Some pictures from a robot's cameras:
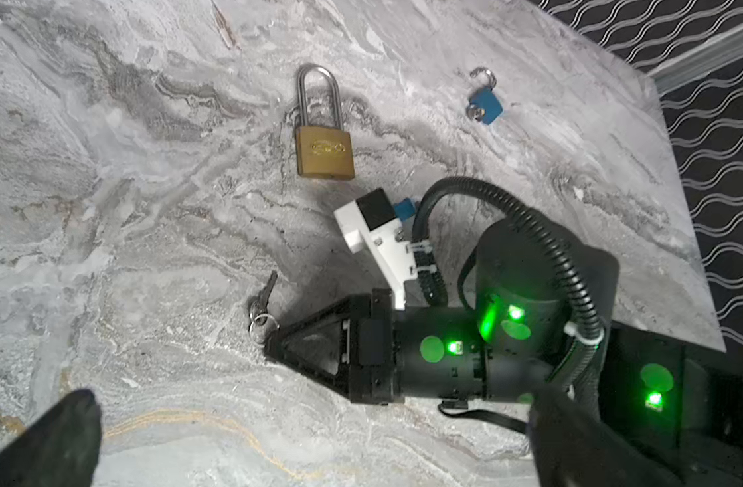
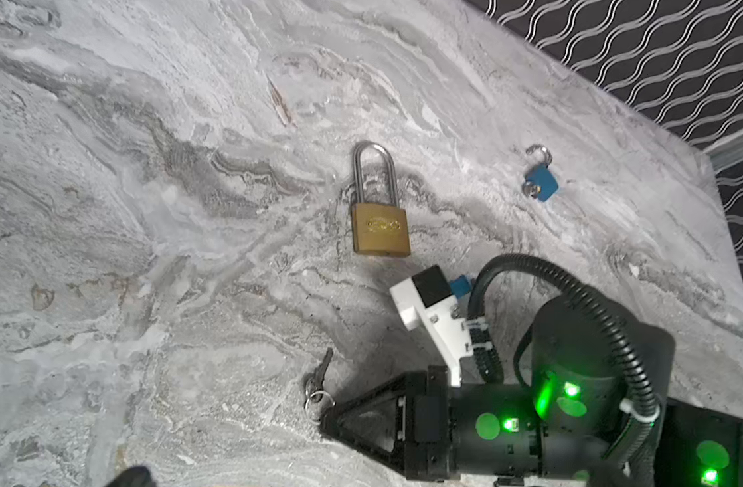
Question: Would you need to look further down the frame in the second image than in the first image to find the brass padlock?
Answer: yes

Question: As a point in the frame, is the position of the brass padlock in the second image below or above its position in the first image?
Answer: below

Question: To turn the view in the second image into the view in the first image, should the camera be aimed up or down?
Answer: down

